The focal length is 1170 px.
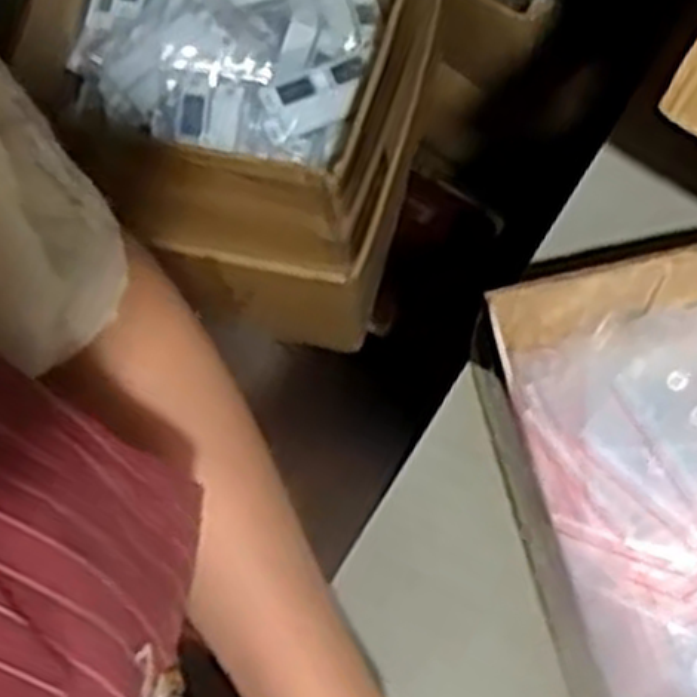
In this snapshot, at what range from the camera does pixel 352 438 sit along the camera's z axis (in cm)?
93.1

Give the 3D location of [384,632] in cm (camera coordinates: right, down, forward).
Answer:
(1.8, 14.3, 58.7)

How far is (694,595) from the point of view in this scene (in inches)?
21.76

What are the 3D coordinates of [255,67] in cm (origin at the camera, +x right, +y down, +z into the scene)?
(-6.2, -19.1, 80.4)

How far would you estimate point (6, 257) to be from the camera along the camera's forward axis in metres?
0.350

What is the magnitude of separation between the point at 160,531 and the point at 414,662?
26.1 cm

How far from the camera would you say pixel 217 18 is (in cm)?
82.7

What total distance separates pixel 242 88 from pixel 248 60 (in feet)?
0.064

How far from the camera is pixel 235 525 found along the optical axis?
461 millimetres

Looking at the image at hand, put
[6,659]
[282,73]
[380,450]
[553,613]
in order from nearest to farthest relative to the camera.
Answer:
[6,659] → [553,613] → [282,73] → [380,450]

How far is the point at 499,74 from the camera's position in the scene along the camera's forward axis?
1.118m

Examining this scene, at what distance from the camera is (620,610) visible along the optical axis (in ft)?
1.793

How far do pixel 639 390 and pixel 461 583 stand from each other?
134mm

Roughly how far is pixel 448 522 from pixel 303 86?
0.345 meters

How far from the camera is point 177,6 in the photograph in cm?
84.1

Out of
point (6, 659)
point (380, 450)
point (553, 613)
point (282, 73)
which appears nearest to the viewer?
point (6, 659)

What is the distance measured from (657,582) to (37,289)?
1.089 ft

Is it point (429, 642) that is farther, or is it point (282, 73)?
point (282, 73)

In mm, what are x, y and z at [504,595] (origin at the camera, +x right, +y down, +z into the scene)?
(80, 126, 588)

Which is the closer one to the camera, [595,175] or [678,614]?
[678,614]

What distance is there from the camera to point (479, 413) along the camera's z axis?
2.039 feet

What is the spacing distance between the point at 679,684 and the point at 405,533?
0.155 m

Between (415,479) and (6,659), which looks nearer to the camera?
(6,659)
